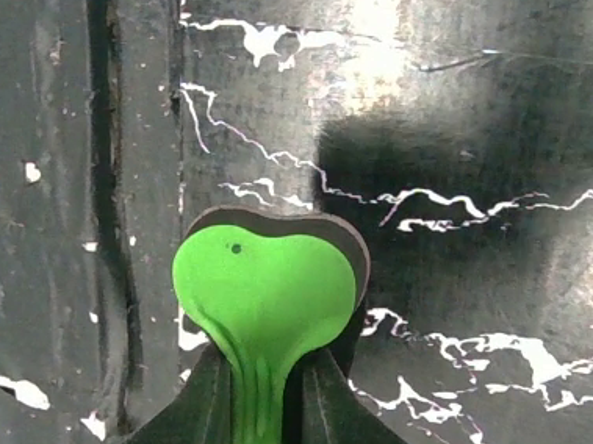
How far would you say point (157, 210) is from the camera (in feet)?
0.684

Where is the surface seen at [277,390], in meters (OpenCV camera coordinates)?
(-0.004, 0.032, 0.129)

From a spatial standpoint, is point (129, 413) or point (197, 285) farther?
point (129, 413)

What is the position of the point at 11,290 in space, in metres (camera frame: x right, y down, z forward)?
(-0.102, 0.024, 0.239)

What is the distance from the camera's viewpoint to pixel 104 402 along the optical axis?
9.57 inches

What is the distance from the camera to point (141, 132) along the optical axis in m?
0.203

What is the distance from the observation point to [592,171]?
16.1 cm

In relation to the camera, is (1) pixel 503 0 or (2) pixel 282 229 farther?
(1) pixel 503 0

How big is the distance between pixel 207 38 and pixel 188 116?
2.2cm

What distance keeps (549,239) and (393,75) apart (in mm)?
56

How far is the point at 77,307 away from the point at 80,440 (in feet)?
0.193

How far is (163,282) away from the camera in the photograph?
21.6 centimetres

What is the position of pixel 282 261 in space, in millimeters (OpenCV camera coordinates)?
(-3, 7, 121)

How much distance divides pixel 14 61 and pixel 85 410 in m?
0.126

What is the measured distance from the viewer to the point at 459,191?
6.81 inches

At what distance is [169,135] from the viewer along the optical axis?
0.652ft

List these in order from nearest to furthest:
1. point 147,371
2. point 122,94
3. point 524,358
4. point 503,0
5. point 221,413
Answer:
point 221,413
point 503,0
point 524,358
point 122,94
point 147,371

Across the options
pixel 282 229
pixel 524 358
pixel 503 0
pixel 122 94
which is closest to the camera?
pixel 282 229

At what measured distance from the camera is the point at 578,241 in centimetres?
16.7

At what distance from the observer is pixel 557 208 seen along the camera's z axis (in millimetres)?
166

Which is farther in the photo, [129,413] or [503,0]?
[129,413]

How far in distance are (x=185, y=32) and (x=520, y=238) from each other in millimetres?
103
